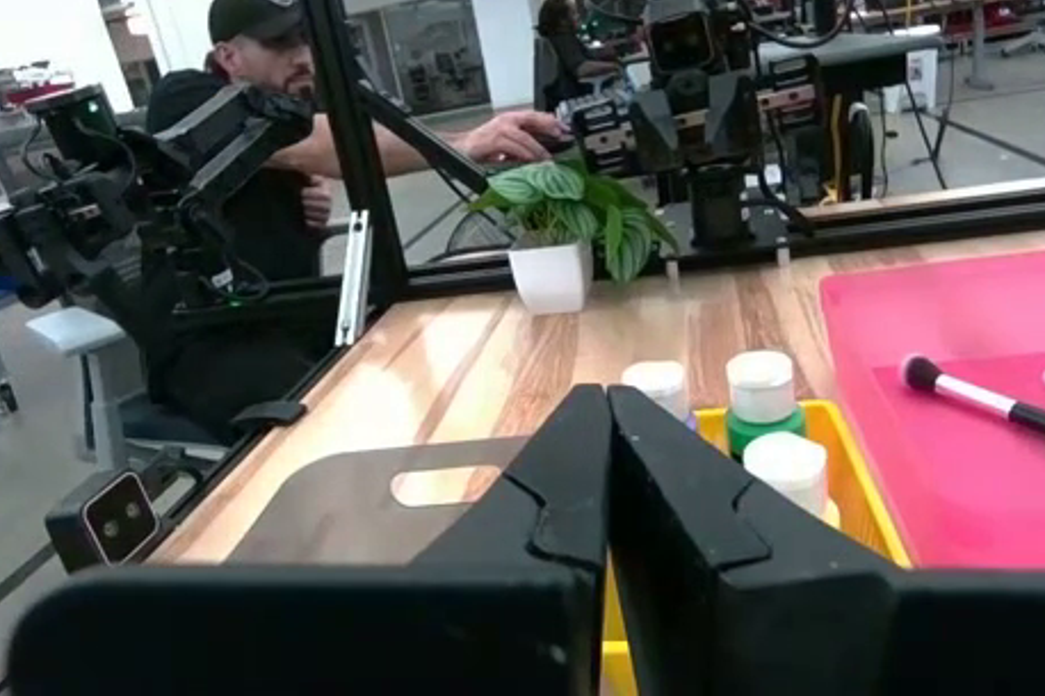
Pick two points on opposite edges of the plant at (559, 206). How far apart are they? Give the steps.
Physical size ≈ 15.5 cm
Edge pixels: (497, 173), (648, 253)
Size in pixels = √((648 - 497)² + (253 - 173)²) = 171 px
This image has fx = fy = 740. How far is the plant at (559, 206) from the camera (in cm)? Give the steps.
Depth = focal length × physical size / size in pixels = 740 × 15.5 / 171 = 67.1 cm
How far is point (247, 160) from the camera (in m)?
0.847
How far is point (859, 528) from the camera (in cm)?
30.2
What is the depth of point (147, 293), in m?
0.809
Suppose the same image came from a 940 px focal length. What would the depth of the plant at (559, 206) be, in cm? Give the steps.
Depth = focal length × physical size / size in pixels = 940 × 15.5 / 171 = 85.2 cm
